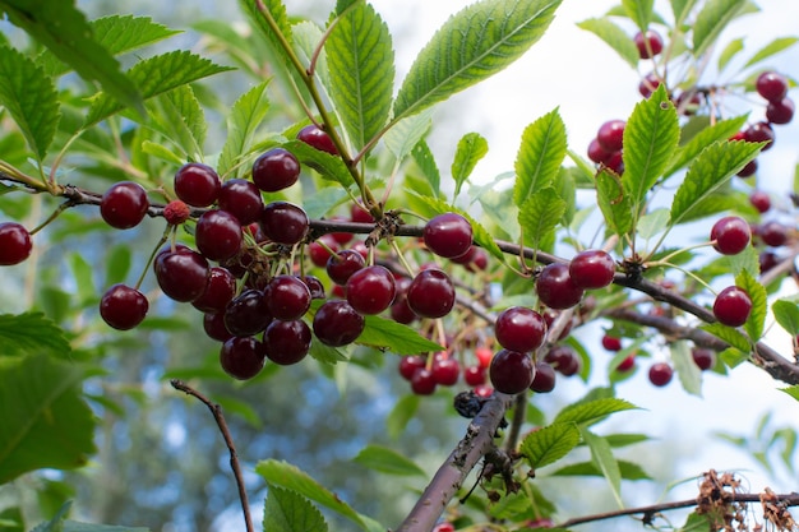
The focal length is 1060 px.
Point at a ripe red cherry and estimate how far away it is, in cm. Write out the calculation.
Location: (181, 273)
Opposite edges: (160, 253), (202, 292)
Size in pixels = √((202 - 160)² + (292 - 253)²) = 57 px
Actual size ≈ 1.9 cm
Distance from the camera = focal length · actual size / size in pixels = 1060 · 1.9 / 57 = 35.3 cm
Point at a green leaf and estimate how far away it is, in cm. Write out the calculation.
Location: (157, 79)
Opposite edges: (86, 119), (229, 66)
Size in pixels = √((229 - 86)² + (119 - 66)²) = 153 px
Actual size ≈ 5.1 cm
Distance from the camera = focal length · actual size / size in pixels = 1060 · 5.1 / 153 = 35.3 cm
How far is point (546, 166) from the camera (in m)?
0.420
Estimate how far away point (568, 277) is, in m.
0.380
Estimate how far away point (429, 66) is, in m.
0.358
